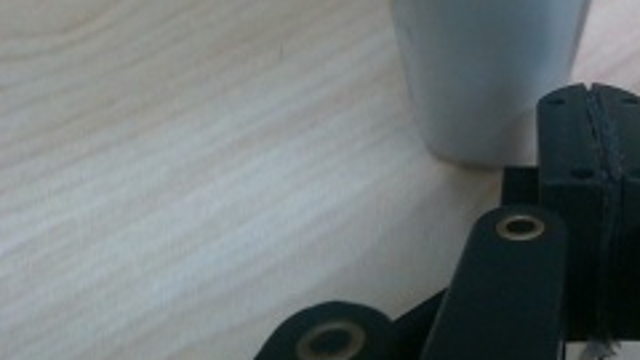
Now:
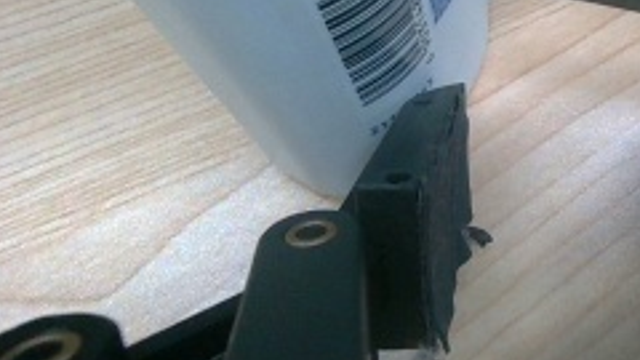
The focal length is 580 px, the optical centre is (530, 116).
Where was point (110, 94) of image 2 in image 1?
out of view
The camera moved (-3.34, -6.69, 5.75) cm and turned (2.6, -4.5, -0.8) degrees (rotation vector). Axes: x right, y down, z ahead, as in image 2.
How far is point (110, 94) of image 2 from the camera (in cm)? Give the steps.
Match in image 1: out of view, so can't triangulate
Depth ~ 11.9 cm
